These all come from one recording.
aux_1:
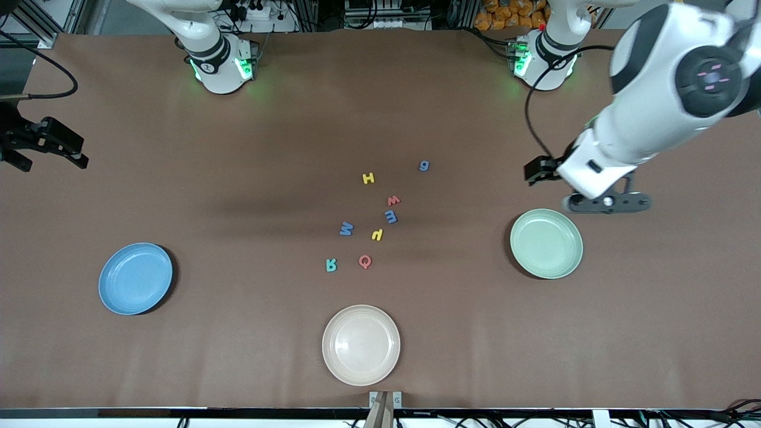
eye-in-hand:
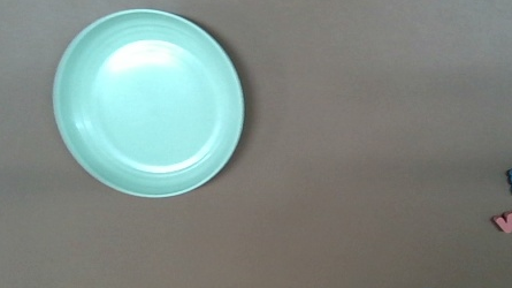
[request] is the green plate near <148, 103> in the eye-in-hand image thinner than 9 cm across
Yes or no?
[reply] no
